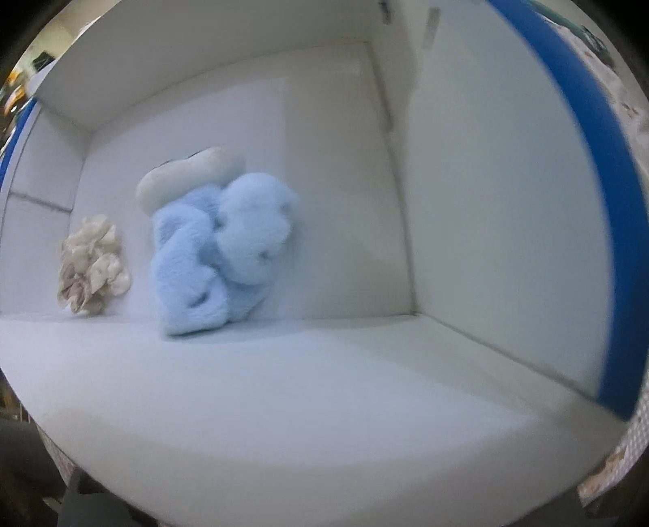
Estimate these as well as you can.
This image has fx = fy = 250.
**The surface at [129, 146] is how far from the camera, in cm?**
15.3 cm

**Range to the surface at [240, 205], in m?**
0.094 m

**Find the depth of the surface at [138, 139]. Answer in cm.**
15.3 cm

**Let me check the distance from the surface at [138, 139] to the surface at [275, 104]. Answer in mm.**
136 mm

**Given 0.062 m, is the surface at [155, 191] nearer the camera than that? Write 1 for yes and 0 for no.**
0

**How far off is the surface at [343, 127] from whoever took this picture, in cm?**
13.5 cm

